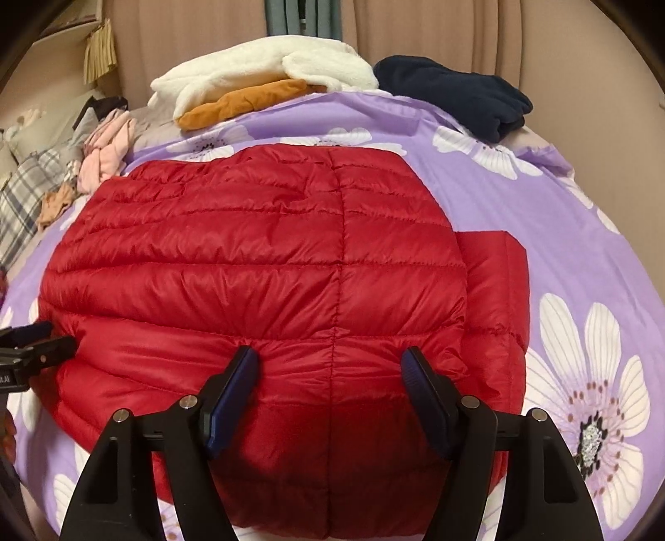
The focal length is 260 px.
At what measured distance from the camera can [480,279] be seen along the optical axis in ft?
0.434

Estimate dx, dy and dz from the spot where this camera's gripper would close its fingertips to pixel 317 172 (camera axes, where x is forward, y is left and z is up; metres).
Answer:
(0.033, 0.011, 0.114)

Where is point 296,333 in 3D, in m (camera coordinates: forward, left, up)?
(0.117, 0.016, -0.021)

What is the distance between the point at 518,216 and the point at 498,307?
193mm

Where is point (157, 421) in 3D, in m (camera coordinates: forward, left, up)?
(0.065, 0.060, -0.046)

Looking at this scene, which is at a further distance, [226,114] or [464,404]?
[226,114]

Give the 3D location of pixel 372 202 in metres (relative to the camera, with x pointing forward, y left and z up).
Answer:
(0.147, -0.024, 0.050)

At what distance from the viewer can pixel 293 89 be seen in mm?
386

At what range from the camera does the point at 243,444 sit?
3.59 inches

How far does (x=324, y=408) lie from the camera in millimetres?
102

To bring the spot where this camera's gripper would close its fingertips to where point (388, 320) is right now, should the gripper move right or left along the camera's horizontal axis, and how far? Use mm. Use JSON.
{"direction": "right", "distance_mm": 25}

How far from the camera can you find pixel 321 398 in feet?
0.345

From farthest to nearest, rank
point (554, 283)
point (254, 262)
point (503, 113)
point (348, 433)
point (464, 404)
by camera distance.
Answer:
point (503, 113), point (554, 283), point (254, 262), point (348, 433), point (464, 404)

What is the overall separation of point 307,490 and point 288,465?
15 mm

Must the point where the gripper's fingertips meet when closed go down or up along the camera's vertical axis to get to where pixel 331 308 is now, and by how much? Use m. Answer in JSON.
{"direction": "up", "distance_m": 0.027}

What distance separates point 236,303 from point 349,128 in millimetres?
432

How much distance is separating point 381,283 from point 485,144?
407mm

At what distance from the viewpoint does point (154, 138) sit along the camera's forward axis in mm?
476

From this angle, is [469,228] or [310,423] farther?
[469,228]

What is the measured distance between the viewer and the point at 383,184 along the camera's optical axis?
160mm

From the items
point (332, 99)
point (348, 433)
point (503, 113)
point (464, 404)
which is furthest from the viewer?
point (332, 99)

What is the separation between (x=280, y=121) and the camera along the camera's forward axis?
408 millimetres

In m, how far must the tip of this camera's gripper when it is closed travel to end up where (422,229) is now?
0.088

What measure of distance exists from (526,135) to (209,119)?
2.169ft

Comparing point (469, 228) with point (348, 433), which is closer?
point (348, 433)

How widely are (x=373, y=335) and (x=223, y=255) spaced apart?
0.082 metres

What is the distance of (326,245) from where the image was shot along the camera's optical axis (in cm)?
12.5
